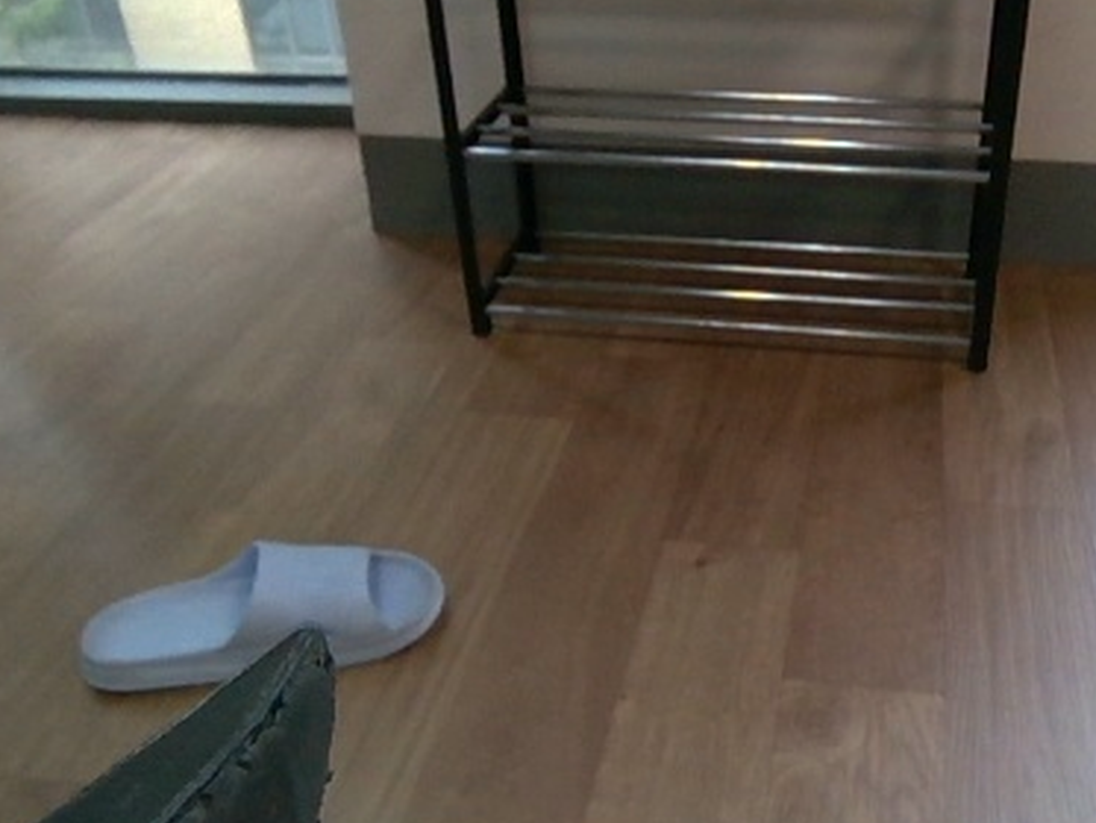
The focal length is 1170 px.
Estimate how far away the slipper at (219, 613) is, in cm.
77.9
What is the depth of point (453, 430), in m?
1.021
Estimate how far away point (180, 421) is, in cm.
103.1
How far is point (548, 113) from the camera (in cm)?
129.2
